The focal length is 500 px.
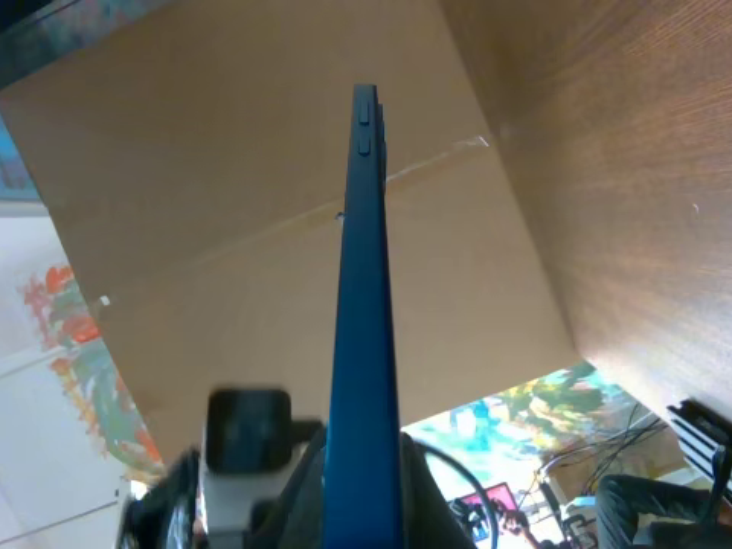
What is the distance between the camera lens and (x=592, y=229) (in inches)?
20.88

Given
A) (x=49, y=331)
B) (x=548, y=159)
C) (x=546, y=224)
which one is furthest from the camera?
(x=49, y=331)

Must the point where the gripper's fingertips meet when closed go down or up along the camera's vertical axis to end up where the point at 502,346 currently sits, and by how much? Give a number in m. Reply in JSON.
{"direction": "down", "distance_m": 0.085}

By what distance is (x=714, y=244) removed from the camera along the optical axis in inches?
12.83

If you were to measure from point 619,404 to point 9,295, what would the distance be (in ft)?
8.54

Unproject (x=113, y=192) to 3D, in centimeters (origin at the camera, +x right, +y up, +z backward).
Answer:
(-41.1, 13.3, -81.0)

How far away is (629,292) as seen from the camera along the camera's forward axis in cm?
49.8

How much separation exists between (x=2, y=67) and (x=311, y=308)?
0.63 m

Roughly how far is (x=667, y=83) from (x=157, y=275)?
0.76m

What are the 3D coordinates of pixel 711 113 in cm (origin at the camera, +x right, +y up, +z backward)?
(19.9, 9.3, -27.9)

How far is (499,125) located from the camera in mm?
734

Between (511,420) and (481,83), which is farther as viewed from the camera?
(511,420)

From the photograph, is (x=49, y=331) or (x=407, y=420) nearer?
(x=407, y=420)

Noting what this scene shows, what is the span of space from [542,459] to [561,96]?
2.45 metres

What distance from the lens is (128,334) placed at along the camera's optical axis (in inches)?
33.31

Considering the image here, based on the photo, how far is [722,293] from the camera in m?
0.34

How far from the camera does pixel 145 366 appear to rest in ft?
2.80

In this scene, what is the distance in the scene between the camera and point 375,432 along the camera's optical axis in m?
0.07

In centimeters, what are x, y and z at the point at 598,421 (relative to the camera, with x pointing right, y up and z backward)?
(117.1, -74.0, -246.2)

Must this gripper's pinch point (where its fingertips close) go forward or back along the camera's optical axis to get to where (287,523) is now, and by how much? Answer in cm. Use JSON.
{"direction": "back", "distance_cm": 3.4}

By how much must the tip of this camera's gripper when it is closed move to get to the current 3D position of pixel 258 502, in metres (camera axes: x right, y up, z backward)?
(-0.052, -0.072, -0.137)

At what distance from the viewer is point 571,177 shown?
53.2cm

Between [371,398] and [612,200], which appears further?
[612,200]

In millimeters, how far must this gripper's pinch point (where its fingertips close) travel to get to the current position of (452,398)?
778

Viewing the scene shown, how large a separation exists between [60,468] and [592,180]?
1.83 metres

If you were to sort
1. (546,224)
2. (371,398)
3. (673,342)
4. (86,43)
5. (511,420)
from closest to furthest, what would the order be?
(371,398) < (673,342) < (546,224) < (86,43) < (511,420)

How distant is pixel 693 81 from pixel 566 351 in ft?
1.96
